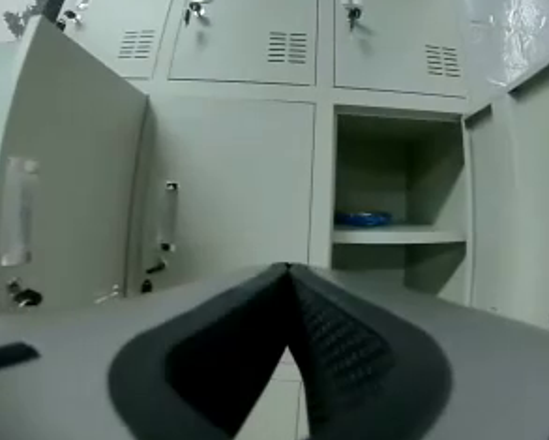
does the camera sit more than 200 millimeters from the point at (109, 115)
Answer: Yes
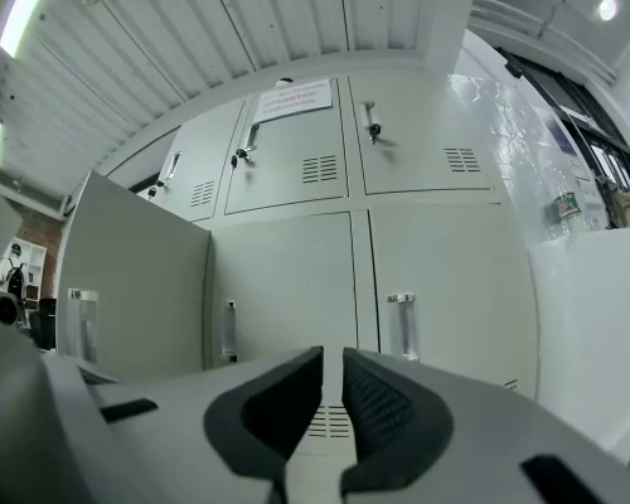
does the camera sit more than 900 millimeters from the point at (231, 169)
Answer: No
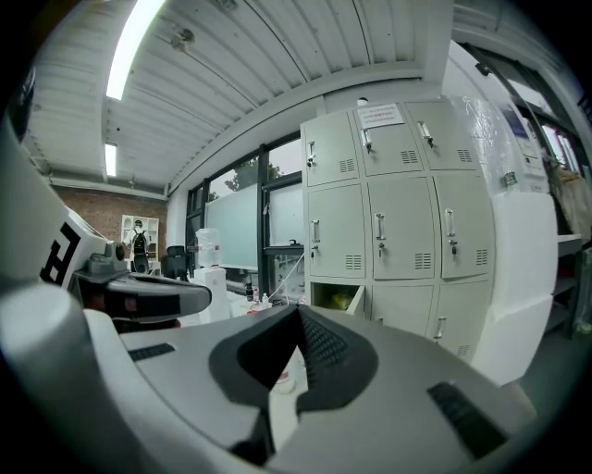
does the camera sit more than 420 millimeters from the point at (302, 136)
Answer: Yes
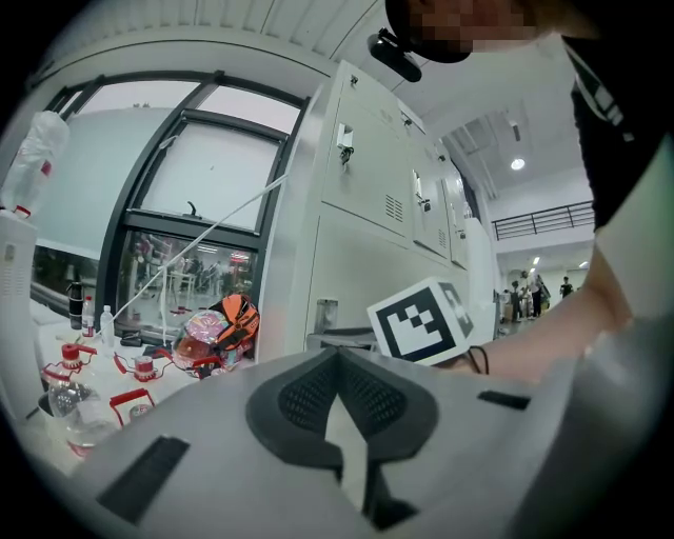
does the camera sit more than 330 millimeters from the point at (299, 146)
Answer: Yes
